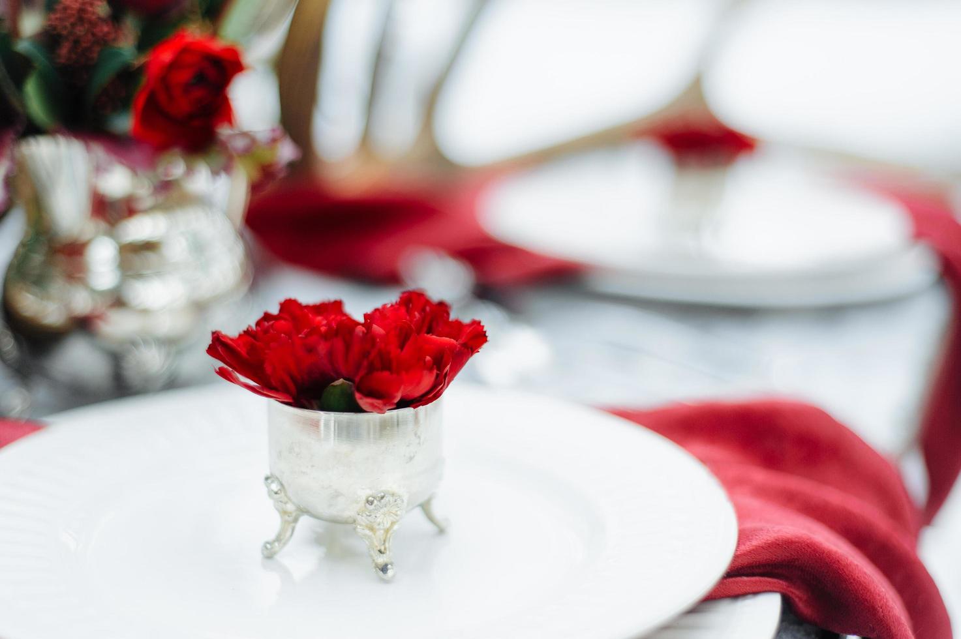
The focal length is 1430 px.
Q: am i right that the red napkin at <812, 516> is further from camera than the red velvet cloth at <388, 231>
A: No
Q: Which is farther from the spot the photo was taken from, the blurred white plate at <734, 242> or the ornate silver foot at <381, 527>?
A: blurred white plate
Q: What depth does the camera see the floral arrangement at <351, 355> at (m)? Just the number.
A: 0.417
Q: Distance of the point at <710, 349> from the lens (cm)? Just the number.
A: 74.5
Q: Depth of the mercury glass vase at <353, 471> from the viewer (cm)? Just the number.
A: 43.4
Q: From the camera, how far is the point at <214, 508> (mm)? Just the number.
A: 468
